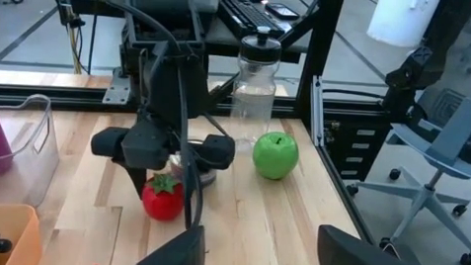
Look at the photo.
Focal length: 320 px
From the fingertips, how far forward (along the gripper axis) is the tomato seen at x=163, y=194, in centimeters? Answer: 31.5 centimeters
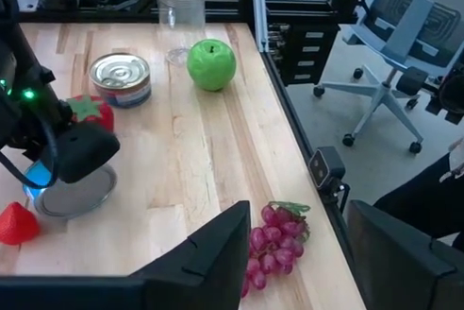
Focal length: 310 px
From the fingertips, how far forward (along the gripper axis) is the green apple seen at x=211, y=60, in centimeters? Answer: 40.7 centimeters
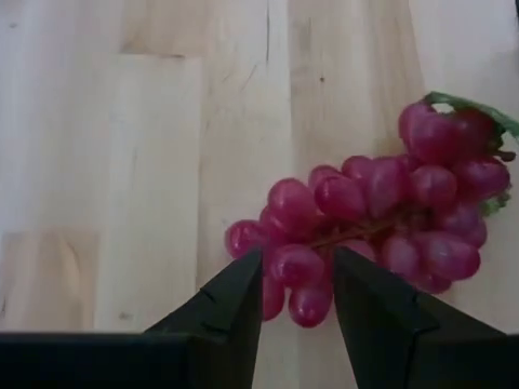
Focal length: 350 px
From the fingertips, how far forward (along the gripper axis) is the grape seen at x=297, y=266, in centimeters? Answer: 1.0 centimeters
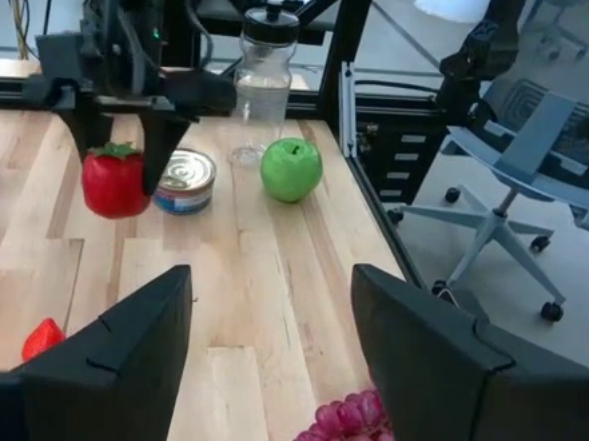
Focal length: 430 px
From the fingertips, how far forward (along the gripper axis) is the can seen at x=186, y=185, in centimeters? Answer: 39.6 centimeters
